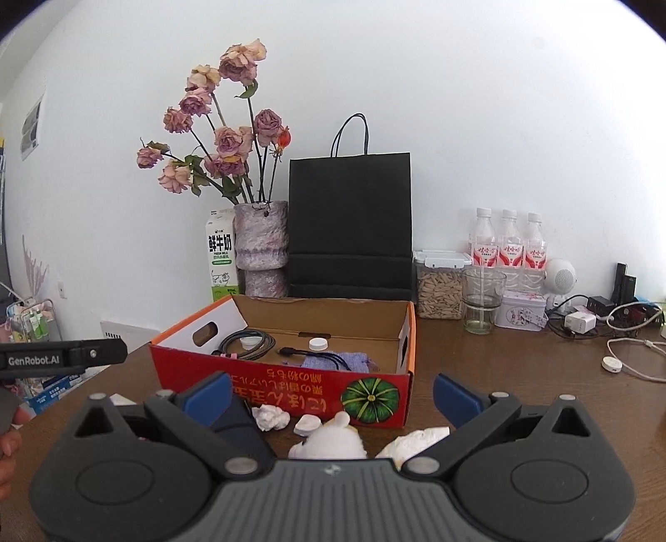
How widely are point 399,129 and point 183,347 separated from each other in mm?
595

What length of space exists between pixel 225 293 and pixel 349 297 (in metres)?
0.304

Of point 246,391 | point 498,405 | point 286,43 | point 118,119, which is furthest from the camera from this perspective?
point 118,119

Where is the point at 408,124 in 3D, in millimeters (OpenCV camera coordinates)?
(163, -383, 581)

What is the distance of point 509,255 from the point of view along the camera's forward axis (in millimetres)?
559

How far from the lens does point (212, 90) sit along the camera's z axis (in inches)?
19.02

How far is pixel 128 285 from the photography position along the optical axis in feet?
3.068

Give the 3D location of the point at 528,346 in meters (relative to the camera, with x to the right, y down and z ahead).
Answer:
(0.331, 0.076, 0.448)

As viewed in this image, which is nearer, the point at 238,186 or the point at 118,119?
the point at 238,186

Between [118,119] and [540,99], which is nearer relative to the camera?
[540,99]

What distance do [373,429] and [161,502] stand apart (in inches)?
11.19

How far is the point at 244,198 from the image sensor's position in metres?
0.598

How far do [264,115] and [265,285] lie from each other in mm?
357

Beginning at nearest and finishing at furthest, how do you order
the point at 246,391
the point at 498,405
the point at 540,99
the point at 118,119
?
1. the point at 498,405
2. the point at 246,391
3. the point at 540,99
4. the point at 118,119

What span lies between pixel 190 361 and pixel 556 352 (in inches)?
21.36

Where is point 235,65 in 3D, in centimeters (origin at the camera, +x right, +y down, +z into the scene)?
(-15.0, -36.0, 35.4)

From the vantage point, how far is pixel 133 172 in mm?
798

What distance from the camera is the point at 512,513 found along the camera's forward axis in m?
0.037

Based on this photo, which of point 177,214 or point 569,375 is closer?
point 569,375

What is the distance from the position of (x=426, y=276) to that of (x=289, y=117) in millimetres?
486

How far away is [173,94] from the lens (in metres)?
0.684

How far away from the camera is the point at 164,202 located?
0.798m

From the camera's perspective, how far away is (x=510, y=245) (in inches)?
21.87
